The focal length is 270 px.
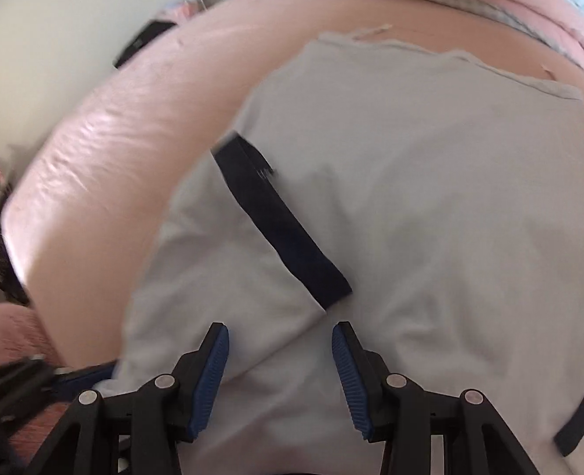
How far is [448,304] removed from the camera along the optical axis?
0.104 meters

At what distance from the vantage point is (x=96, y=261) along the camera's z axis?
17.2 cm

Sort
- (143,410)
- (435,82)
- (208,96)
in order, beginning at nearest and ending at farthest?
1. (143,410)
2. (435,82)
3. (208,96)

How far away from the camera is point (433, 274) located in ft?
0.370

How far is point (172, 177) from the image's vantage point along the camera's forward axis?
0.634 feet

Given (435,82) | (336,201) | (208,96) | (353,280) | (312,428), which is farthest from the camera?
(208,96)

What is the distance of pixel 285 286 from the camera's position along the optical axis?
0.116m

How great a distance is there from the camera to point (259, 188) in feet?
0.426

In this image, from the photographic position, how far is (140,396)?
5.6 centimetres

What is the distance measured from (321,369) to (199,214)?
0.095 metres

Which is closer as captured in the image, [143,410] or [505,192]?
[143,410]

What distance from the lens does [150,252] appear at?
0.522 ft

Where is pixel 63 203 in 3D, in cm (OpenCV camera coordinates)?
(-27.8, -5.0, 24.3)

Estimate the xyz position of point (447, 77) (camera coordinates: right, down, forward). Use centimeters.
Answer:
(14.9, -15.7, 19.5)

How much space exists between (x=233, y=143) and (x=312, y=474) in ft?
0.543

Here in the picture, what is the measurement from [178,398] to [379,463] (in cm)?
8.3

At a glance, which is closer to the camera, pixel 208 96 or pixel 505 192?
pixel 505 192

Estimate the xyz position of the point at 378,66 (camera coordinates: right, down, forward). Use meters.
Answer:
(0.086, -0.172, 0.221)

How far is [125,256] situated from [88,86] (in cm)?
190.9

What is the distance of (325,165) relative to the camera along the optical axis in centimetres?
16.1

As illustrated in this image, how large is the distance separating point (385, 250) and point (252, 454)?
0.113 meters

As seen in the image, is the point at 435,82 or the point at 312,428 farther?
the point at 435,82

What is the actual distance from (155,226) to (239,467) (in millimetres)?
156
